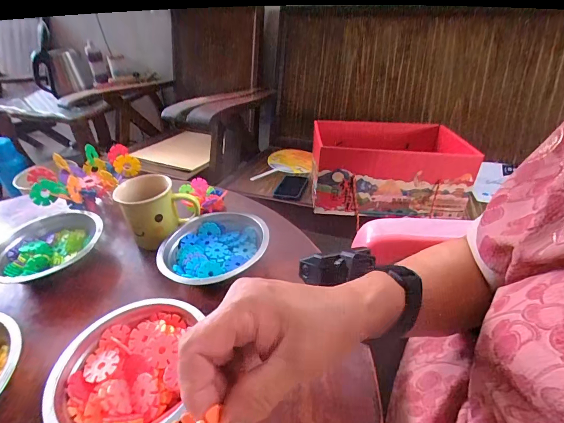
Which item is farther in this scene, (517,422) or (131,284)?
(131,284)

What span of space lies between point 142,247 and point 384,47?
1.019m

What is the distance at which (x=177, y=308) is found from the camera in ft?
1.185

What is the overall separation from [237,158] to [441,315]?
3.430ft

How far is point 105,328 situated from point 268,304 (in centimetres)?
25.9

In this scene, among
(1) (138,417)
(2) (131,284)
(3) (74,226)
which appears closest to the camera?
(1) (138,417)

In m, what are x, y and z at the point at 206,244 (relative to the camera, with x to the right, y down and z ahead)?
(-0.107, 0.046, 0.469)

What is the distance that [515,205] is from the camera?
270 mm

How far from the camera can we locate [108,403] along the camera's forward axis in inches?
11.46

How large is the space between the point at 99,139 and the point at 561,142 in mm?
1762

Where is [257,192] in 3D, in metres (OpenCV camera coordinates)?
(-0.075, -0.059, 1.009)

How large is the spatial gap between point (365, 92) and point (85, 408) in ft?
3.761

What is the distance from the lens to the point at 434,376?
31.9 cm

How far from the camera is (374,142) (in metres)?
0.949

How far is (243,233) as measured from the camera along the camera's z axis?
48.1 centimetres

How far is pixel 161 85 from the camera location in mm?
1449

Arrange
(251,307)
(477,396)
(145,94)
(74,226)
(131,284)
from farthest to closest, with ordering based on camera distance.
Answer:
(145,94)
(74,226)
(131,284)
(477,396)
(251,307)

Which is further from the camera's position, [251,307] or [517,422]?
[517,422]

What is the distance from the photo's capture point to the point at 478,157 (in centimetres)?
76.7

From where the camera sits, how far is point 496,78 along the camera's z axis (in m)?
0.988

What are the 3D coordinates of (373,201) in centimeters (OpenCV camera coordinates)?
(22.6, -2.4, 82.3)

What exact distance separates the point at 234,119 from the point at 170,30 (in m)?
0.509

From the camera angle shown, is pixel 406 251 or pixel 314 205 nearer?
pixel 406 251
